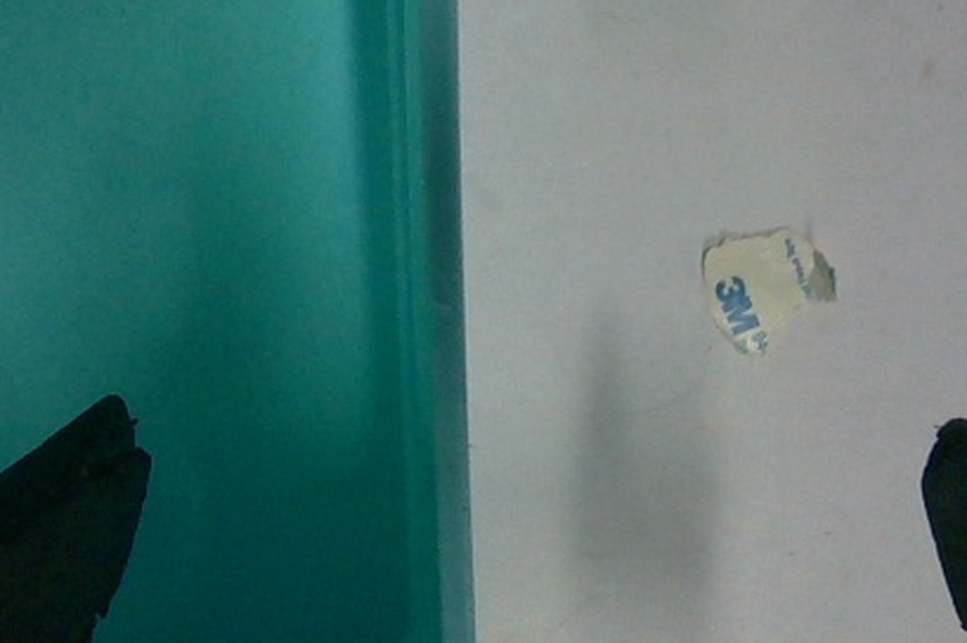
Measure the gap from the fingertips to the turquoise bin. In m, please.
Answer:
The gap from the gripper tips to the turquoise bin is around 0.154 m.
